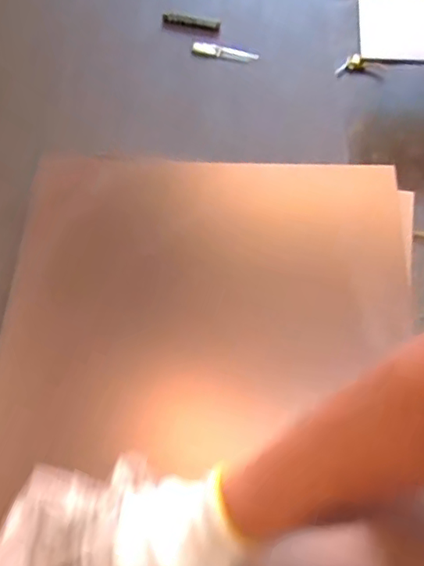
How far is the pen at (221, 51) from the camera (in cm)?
93.3
